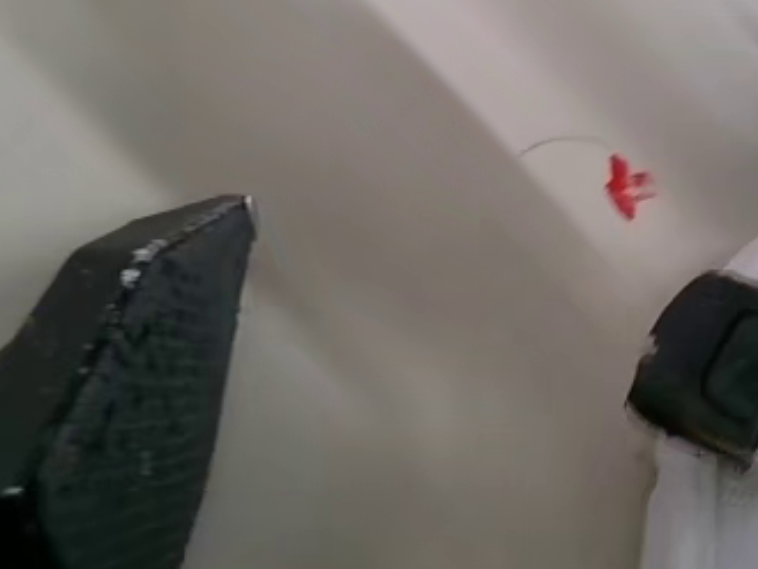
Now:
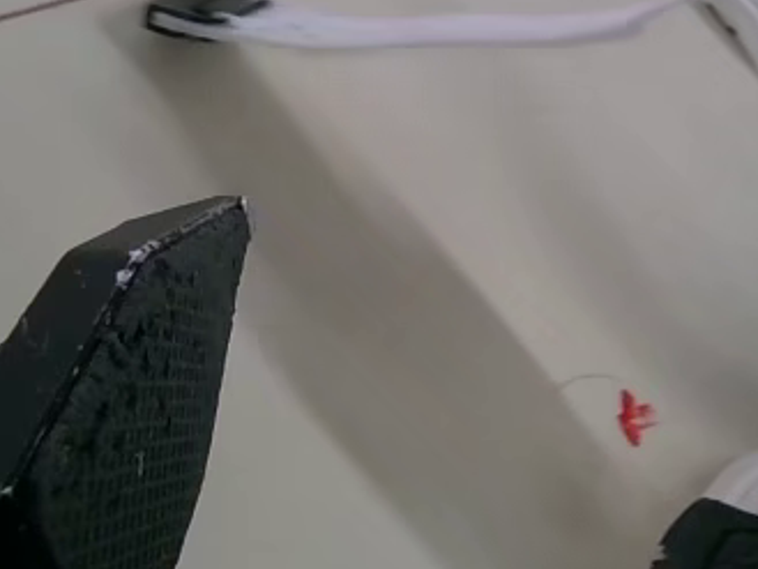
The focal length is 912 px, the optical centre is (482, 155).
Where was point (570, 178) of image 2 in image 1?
out of view
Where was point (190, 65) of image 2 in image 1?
out of view
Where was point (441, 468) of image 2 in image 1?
[358, 243]
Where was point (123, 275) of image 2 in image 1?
on the gripper
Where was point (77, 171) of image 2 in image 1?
out of view
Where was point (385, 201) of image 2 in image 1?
out of view
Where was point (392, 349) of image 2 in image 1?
[291, 97]
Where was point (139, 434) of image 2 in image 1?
on the gripper
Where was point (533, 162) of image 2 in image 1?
out of view
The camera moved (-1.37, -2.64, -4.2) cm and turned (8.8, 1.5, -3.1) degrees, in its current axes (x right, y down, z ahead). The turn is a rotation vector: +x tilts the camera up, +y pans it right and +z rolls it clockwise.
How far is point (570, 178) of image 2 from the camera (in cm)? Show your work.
Match in image 1: out of view, so can't triangulate
Depth ≈ 24.8 cm
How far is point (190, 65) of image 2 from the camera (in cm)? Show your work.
Match in image 1: out of view, so can't triangulate
Depth ≈ 17.8 cm
